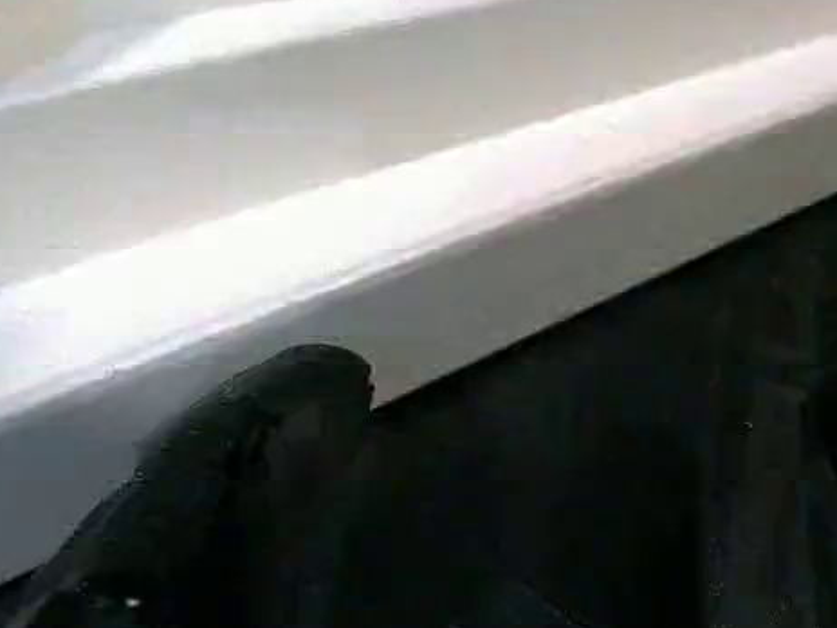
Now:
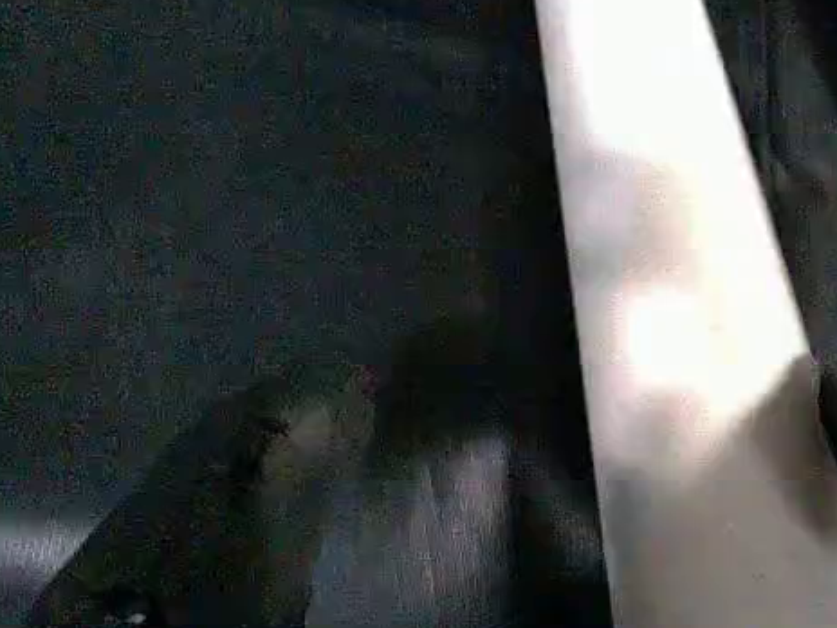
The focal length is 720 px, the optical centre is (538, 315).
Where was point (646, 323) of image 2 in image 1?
out of view
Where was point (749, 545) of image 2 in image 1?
out of view
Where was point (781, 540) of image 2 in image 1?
out of view
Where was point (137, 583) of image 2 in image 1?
on the gripper
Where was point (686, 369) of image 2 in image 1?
out of view
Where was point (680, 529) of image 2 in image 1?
out of view
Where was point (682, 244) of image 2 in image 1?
out of view
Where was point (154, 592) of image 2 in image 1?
on the gripper
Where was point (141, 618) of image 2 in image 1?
on the gripper
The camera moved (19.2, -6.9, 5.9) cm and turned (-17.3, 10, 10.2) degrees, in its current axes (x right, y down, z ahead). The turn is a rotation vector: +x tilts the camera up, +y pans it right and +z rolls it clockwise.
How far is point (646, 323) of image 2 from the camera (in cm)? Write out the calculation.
Same point in image 1: out of view, so can't triangulate
Estimated depth ≈ 10.7 cm
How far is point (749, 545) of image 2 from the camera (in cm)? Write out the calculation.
Same point in image 1: out of view, so can't triangulate
Estimated depth ≈ 9.3 cm
